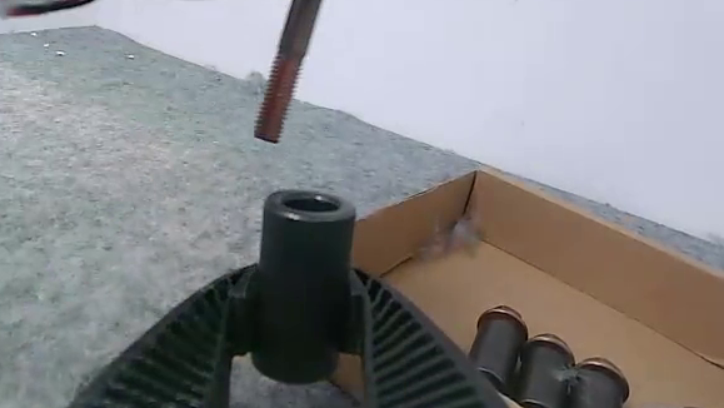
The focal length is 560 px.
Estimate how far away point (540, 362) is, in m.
0.223
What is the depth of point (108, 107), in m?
0.456
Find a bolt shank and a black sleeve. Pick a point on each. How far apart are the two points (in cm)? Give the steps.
Bolt shank: pixel (288, 68), depth ≈ 16.4 cm
Black sleeve: pixel (301, 280), depth ≈ 10.9 cm
Offset across the image ≈ 5.1 cm
Depth offset = 16.4 − 10.9 = 5.5 cm
Straight-line distance = √(offset across the image² + depth offset²) = √(5.1² + 5.5²) = 7.5 cm
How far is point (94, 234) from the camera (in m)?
0.290
